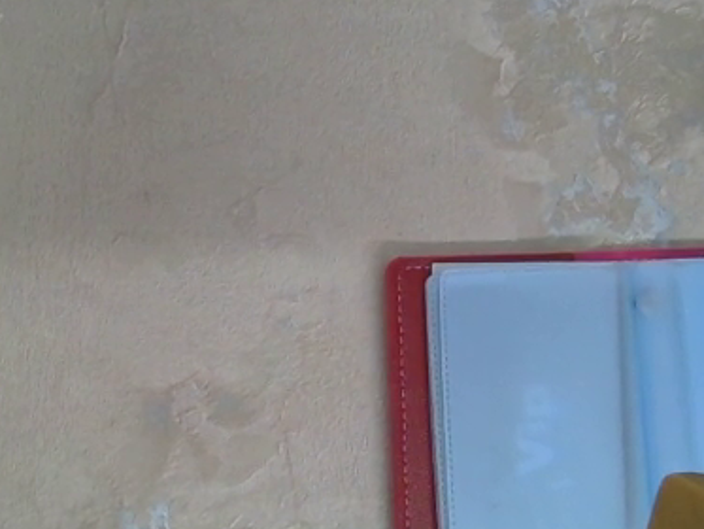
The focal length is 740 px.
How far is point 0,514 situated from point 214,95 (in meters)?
0.131

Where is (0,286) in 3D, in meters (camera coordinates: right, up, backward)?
(-0.097, -0.006, -0.194)

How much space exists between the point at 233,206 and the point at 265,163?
0.052 feet

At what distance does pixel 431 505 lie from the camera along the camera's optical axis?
0.214 metres

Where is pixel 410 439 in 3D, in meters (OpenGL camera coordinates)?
(0.016, -0.049, -0.213)

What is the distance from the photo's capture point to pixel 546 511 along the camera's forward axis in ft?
0.711

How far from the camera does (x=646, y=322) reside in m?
0.227

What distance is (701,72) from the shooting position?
242 millimetres

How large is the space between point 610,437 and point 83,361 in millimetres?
152

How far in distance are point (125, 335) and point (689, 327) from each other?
165 mm

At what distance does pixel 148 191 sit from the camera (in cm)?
20.4

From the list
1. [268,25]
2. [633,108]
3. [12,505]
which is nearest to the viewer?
[12,505]

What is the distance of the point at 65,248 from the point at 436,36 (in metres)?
0.127

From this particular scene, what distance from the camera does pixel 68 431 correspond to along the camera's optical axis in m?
0.196

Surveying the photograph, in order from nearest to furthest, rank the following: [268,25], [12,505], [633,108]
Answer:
1. [12,505]
2. [268,25]
3. [633,108]

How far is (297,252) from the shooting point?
212mm

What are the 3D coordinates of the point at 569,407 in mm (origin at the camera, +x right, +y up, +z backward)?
(62, -41, -220)

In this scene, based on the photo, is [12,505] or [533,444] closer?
[12,505]

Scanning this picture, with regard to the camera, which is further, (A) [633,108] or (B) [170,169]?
(A) [633,108]

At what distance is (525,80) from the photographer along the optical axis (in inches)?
9.05

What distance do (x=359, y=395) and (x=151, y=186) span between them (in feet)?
0.276

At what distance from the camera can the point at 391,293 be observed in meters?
0.216

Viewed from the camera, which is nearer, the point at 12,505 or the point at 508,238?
the point at 12,505
